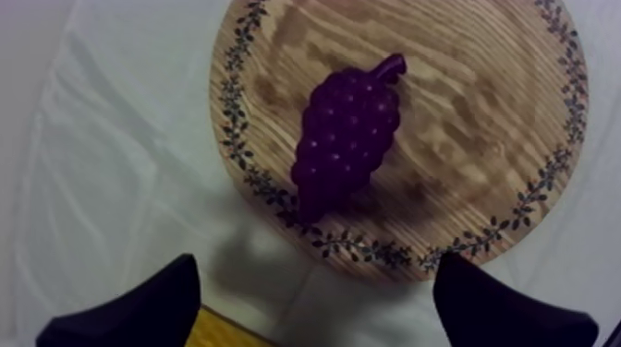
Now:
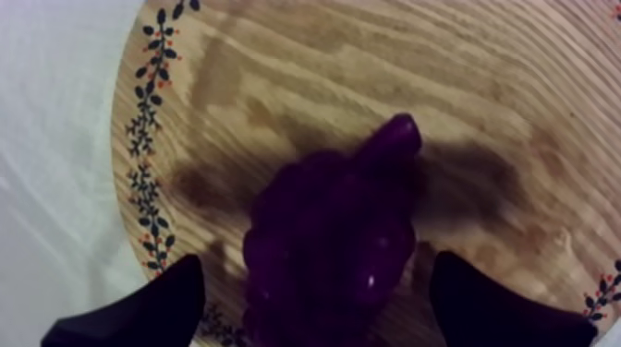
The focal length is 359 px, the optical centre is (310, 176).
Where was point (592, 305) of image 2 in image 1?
[523, 200]
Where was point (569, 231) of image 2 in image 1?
[503, 143]
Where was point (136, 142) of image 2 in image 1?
[231, 62]
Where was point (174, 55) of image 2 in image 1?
[265, 13]
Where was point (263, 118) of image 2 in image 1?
[317, 55]
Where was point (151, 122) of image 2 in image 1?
[244, 50]
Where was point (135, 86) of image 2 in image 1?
[235, 28]
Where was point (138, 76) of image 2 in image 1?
[238, 22]
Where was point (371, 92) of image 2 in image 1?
[382, 47]
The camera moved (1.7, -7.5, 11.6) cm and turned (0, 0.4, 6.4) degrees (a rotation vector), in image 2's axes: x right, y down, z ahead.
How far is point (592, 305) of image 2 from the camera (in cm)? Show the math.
Same point in image 1: (523, 200)
Lens distortion: too large to triangulate
Depth by eye ≈ 15.1 cm
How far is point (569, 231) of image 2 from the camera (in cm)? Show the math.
Same point in image 1: (503, 143)
Lens distortion: too large to triangulate
Depth by eye ≈ 15.3 cm
